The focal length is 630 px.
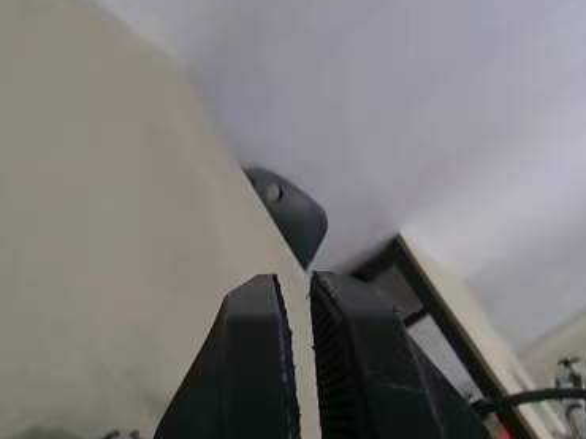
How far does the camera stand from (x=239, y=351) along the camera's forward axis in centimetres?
7.4

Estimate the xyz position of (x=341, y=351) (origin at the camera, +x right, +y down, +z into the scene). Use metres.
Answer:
(0.006, 0.016, 0.076)

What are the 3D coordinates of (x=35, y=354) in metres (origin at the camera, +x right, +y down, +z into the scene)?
(-0.119, 0.062, 0.270)

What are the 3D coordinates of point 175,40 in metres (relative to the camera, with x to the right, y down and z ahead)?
(-0.156, -0.236, 0.803)

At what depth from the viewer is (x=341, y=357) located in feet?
0.247

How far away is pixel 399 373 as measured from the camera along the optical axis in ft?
0.230

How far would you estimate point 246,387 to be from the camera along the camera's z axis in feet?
0.223

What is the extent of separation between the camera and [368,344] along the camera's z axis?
0.074 meters

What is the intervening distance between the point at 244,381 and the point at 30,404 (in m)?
0.217

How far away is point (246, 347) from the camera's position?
0.244 ft

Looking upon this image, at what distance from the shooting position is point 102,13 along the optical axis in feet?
2.394

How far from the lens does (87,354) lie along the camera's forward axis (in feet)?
0.993

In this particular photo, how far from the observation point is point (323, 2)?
2.824 feet
